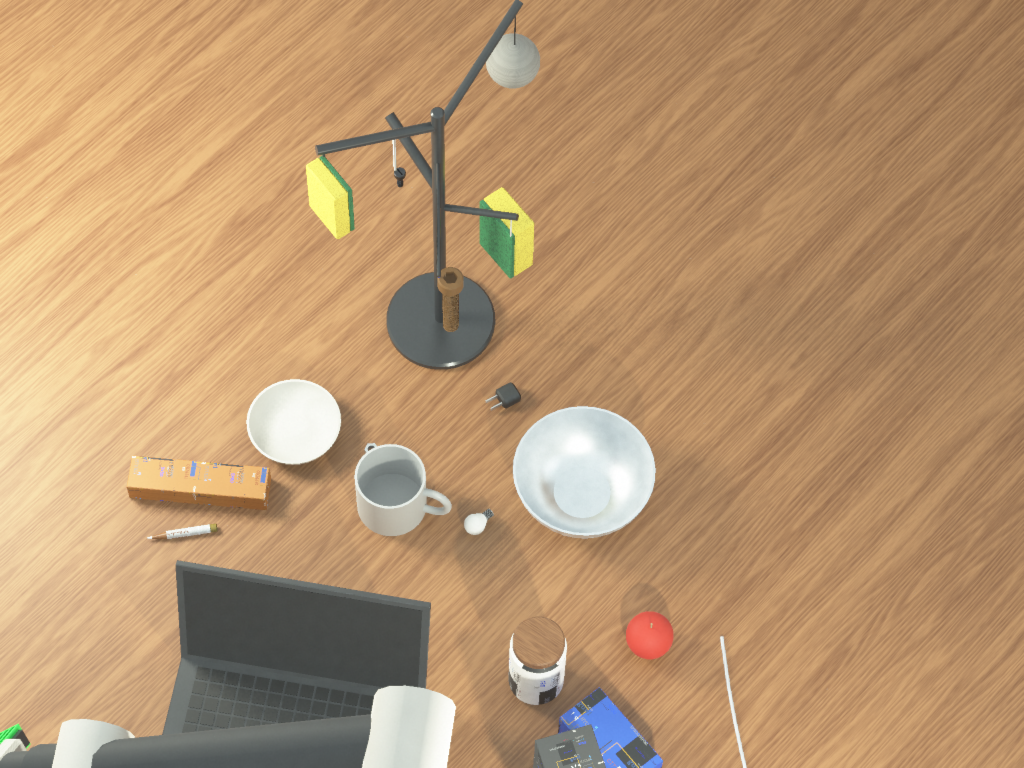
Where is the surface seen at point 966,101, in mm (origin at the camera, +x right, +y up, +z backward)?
(643, 399, -3671)

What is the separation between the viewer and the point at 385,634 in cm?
314.9

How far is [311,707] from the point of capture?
3229 mm

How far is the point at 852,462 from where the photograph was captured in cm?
340.9

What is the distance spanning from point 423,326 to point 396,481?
0.744 feet

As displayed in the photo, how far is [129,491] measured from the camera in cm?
334.9

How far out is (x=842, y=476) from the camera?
3.40m

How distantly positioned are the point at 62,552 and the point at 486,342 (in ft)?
2.04

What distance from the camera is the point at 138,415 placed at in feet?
11.23

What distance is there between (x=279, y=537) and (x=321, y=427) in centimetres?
16.4

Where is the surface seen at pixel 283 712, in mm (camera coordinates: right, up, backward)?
(-284, -408, -3224)

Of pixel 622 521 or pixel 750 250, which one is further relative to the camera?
pixel 750 250

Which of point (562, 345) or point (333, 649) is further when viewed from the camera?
point (562, 345)

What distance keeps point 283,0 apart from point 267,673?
103.3 centimetres

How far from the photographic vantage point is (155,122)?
3.63m

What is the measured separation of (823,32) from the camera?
372.0 cm
